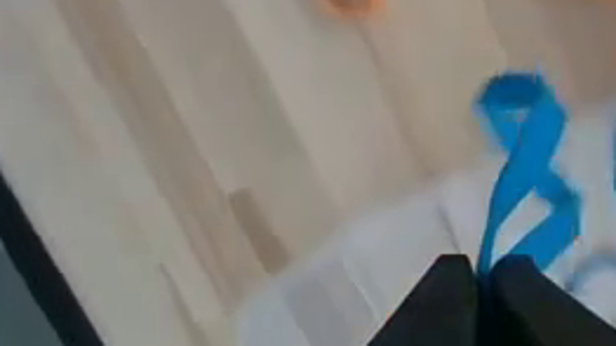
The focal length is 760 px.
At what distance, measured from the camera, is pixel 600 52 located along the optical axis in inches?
10.41

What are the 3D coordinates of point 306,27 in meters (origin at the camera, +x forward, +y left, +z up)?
(0.304, 0.000, 0.057)

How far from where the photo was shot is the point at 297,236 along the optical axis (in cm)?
33.3

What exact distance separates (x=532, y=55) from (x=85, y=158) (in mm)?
204

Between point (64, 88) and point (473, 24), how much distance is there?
0.601 feet

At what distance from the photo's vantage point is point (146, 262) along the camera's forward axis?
365 millimetres

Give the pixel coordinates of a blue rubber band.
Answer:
[523, 194]

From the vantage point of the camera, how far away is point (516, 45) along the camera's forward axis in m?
0.275

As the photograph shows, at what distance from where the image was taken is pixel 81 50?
34.5 centimetres

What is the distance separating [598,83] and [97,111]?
0.699ft

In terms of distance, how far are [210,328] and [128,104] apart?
10.7 centimetres

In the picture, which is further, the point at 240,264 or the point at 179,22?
the point at 240,264

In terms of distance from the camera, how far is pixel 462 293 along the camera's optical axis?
0.090 metres

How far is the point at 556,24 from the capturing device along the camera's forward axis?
0.267 meters

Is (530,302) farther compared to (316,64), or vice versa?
(316,64)

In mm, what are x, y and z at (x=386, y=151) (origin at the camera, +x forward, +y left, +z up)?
(306, -32, 9)

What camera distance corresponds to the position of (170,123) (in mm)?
339

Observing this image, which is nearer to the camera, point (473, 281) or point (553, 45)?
point (473, 281)
